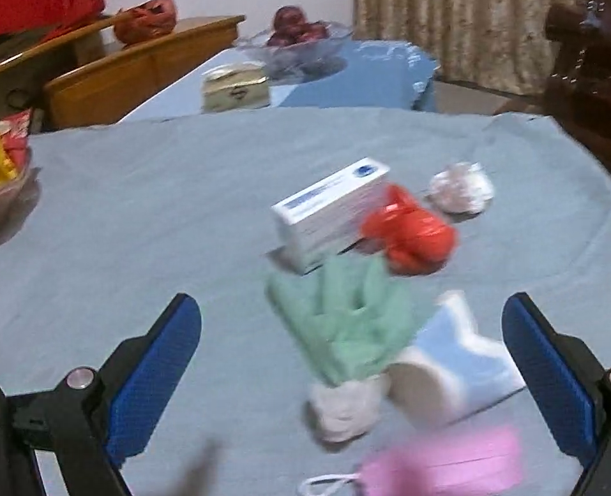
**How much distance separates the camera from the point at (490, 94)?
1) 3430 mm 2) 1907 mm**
2

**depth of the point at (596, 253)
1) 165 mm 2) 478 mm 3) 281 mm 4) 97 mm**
3

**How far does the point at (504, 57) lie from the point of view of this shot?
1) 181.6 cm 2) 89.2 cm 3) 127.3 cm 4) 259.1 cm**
1

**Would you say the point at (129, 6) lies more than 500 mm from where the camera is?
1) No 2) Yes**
2

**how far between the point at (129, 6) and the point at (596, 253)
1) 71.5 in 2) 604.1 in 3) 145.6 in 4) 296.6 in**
1

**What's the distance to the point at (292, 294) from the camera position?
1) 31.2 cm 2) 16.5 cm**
1

